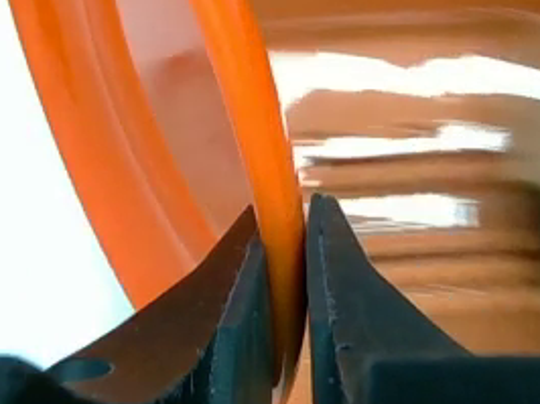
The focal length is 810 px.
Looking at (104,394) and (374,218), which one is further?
(374,218)

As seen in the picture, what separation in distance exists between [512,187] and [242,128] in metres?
0.377

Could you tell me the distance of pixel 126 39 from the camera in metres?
0.213

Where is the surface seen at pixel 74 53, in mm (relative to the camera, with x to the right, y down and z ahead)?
(-55, -42, 227)

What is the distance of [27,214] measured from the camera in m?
0.493

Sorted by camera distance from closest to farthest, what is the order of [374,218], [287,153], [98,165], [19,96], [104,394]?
[104,394] → [287,153] → [98,165] → [374,218] → [19,96]

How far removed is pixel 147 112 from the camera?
221 mm

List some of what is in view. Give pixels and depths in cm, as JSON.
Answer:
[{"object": "orange-red plate", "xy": [126, 45], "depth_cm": 21.5}]

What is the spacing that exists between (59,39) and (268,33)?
0.264 meters

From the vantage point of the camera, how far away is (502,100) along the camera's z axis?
1.555 feet

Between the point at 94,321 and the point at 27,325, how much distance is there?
0.126 ft

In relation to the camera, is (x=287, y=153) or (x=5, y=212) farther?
(x=5, y=212)

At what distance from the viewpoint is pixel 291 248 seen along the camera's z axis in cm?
11.9

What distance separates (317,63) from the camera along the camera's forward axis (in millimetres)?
485

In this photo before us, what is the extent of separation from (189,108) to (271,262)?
0.093 meters

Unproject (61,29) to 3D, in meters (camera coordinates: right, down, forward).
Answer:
(-0.058, -0.049, 0.225)

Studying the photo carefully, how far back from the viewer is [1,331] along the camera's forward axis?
0.477m

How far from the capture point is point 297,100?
1.576 feet
